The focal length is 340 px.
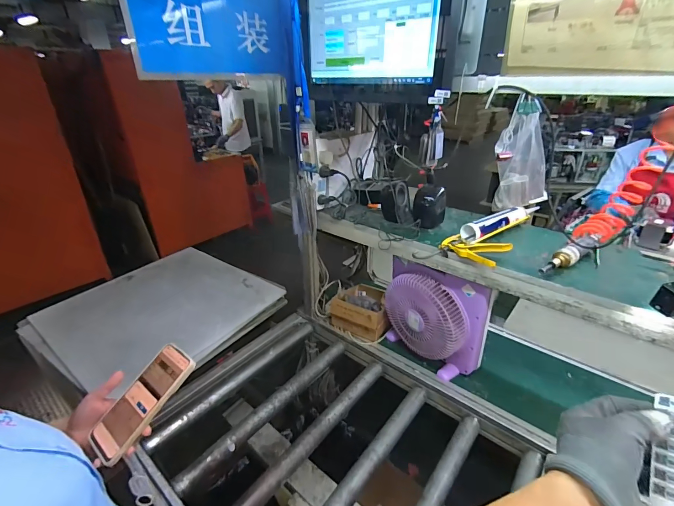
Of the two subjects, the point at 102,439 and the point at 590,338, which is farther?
the point at 590,338

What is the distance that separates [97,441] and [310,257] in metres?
0.737

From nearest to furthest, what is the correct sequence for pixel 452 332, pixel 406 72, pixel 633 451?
pixel 633 451
pixel 406 72
pixel 452 332

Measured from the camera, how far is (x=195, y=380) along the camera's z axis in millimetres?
1022

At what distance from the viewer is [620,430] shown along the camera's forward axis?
0.274 m

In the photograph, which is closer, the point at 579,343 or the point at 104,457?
the point at 104,457

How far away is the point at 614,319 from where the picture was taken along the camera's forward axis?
64.0 cm

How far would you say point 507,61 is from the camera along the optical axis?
0.560 metres

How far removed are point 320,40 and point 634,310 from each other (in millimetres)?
818

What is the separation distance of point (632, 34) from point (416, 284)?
0.657m

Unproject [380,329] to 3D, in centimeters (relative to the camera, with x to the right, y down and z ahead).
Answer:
(14.3, 25.3, 111.8)

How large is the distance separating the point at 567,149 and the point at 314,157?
2403mm

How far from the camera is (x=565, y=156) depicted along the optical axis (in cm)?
241.6

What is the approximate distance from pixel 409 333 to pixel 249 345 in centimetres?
54.4

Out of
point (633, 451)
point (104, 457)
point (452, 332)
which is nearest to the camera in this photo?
point (633, 451)

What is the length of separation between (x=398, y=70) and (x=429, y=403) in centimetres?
86.1

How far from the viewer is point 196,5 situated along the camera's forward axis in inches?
27.73

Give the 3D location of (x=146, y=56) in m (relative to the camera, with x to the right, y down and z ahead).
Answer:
(-0.369, -0.379, 0.657)

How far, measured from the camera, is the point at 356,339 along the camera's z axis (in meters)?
1.142

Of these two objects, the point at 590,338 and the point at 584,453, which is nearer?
the point at 584,453

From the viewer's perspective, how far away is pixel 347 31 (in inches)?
26.98

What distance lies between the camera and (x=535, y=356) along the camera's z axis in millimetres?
1052

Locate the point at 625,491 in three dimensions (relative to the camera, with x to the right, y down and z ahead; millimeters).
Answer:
(215, 178, 253)
